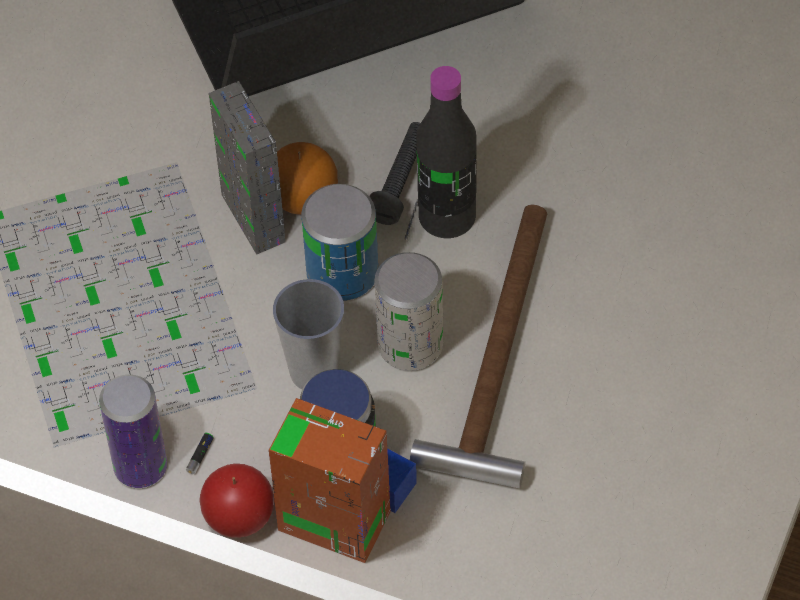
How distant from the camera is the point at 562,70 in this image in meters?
2.998

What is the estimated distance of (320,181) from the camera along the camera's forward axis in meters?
2.853

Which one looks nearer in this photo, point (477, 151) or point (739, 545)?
point (739, 545)

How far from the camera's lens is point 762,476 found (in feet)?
8.915

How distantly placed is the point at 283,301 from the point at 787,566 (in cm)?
119.4

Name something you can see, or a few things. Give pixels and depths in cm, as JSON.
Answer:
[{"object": "hammer", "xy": [491, 374], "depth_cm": 275.8}, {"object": "box", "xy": [330, 479], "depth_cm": 256.1}]

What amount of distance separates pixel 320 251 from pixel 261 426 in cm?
18.3

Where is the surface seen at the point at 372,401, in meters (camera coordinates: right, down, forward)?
(-0.026, 0.097, 2.668)

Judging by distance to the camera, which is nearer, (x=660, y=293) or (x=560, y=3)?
(x=660, y=293)

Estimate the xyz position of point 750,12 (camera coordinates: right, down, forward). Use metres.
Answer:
(0.383, -0.314, 3.037)

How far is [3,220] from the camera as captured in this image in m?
2.904

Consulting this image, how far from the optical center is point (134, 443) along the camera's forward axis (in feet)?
8.688

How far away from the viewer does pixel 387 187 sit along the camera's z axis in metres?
2.884

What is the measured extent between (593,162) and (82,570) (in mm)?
992

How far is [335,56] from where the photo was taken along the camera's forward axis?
296.9 cm

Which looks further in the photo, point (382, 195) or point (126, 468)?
point (382, 195)

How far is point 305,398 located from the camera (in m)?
2.649

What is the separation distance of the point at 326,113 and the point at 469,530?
1.733 feet
